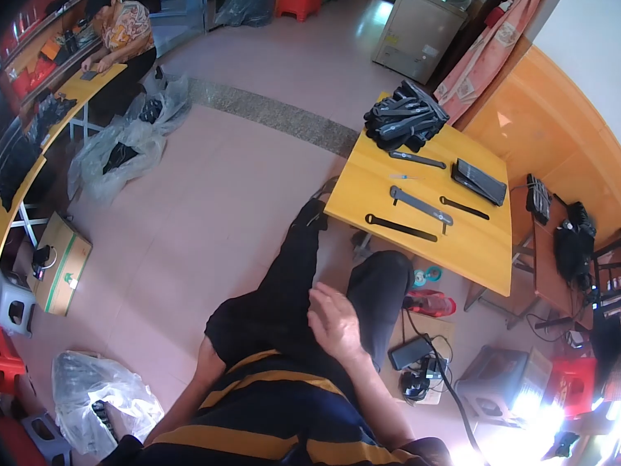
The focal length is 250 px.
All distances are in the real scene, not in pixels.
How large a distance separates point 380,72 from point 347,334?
2046 mm

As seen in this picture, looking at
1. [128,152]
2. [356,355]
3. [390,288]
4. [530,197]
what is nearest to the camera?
[356,355]

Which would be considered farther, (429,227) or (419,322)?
(419,322)

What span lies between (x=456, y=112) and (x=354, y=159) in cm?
58.6

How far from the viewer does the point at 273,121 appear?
133.5 centimetres

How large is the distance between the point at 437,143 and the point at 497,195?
0.884ft

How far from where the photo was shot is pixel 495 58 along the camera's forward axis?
56.4 cm

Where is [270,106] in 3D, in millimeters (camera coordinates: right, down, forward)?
(-255, -751, 1375)

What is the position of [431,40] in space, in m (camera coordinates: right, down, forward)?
(0.863, -1.481, 1.342)

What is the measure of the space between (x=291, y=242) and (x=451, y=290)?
32.55 inches

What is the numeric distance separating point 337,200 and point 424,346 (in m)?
0.57

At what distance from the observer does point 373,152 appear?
67.6 centimetres

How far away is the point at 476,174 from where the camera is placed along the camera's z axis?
654 millimetres

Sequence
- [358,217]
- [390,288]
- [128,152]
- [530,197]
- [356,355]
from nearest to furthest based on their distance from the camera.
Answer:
[356,355] < [390,288] < [358,217] < [530,197] < [128,152]

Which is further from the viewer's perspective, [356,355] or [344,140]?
[344,140]

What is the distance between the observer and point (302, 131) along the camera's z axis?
132.2 centimetres

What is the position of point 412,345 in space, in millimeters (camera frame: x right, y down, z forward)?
(328, 374, 730)

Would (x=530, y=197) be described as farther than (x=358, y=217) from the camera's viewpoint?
Yes

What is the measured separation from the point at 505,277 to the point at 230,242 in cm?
104.0

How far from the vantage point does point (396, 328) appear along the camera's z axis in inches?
29.44

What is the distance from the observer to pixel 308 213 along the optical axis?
0.89 meters

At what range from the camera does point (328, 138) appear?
1334 millimetres

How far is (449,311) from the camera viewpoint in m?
0.82
